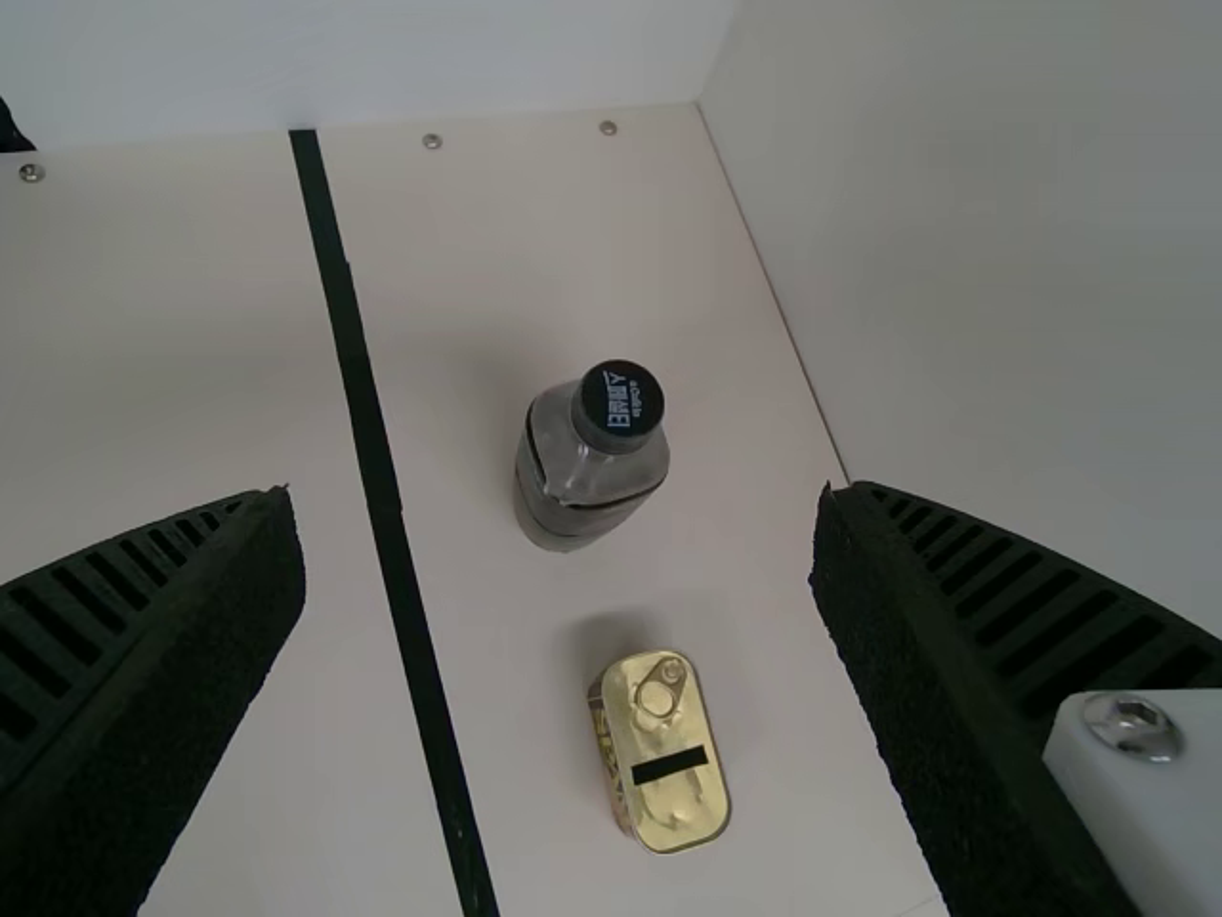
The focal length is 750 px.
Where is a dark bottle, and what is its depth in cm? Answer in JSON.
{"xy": [592, 449], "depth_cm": 34.1}
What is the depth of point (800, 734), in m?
0.47
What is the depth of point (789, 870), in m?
0.44
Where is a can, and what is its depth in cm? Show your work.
Pixel: (646, 702)
Endpoints: (633, 655), (682, 850)
Size in the image = sqrt((682 - 633)^2 + (850 - 655)^2) = 201 px
True size: about 10.1 cm
Distance = focal length * true size / size in the image = 750 * 10.1 / 201 = 37.7 cm
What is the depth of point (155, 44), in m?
0.45
